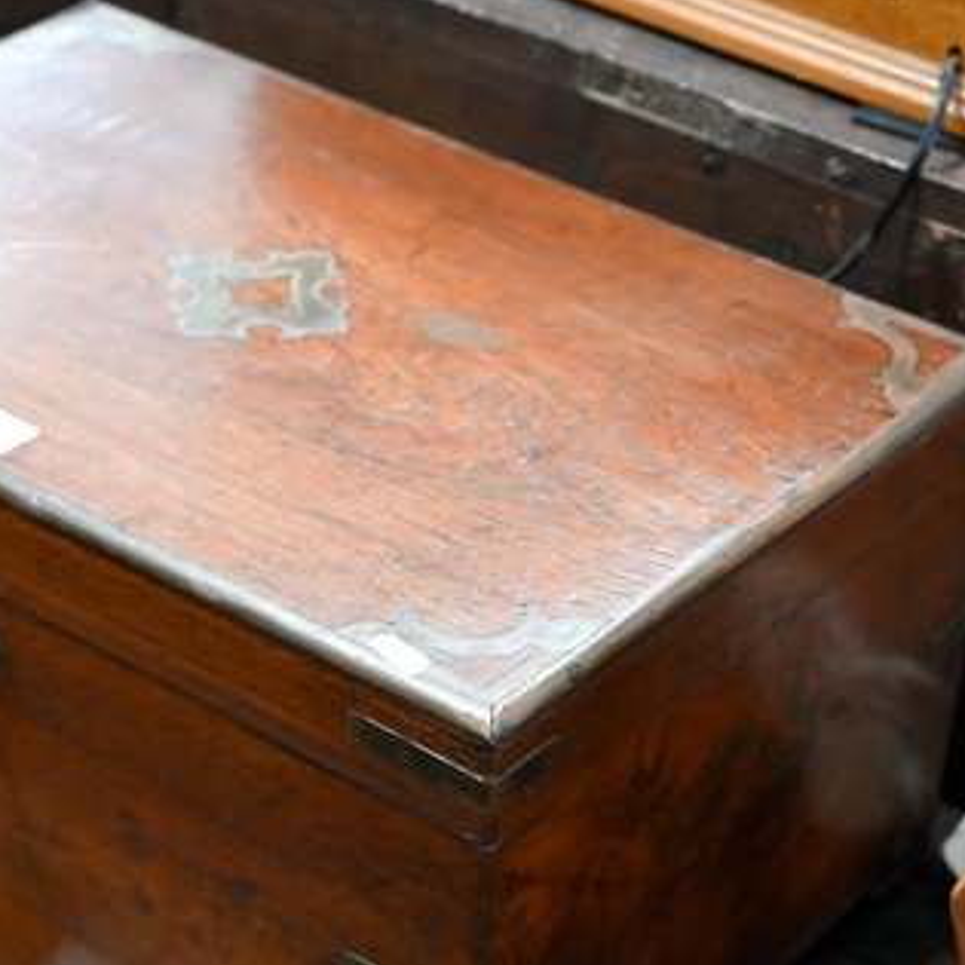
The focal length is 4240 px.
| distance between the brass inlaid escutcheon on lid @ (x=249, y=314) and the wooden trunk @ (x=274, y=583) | 0.18 meters |
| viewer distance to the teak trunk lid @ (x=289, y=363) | 1.69 meters |
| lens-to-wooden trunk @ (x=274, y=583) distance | 1.57 meters |
